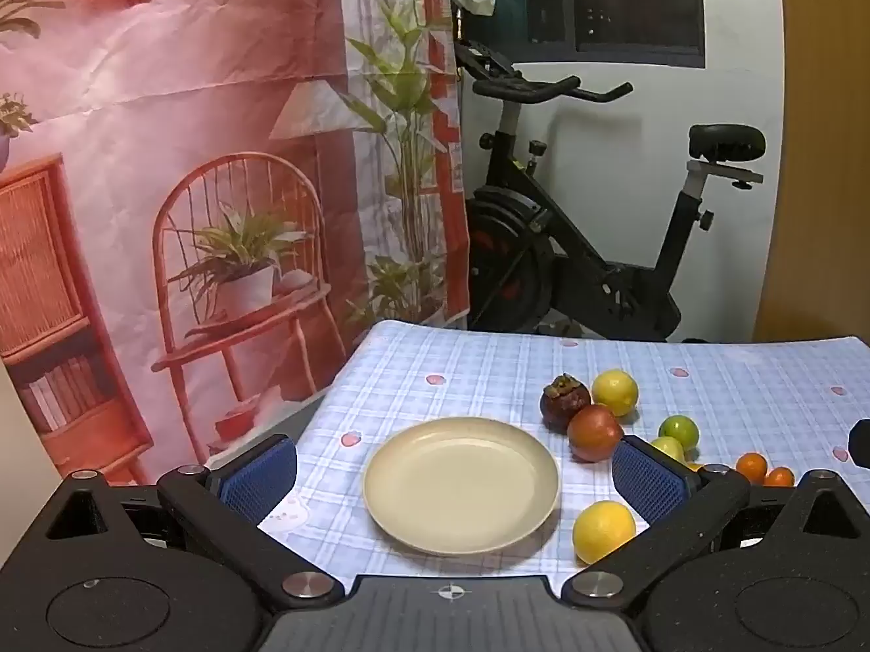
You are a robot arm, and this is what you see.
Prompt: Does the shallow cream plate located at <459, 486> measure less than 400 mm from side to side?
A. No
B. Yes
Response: B

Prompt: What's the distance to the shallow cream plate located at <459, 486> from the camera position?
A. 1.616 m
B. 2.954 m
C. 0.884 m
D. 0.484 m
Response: D

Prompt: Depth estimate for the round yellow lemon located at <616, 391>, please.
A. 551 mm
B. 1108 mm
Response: A

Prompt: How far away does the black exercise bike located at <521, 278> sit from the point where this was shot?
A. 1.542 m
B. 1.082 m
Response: A

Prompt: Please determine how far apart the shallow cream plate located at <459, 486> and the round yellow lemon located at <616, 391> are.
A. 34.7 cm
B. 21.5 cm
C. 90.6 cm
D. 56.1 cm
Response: B

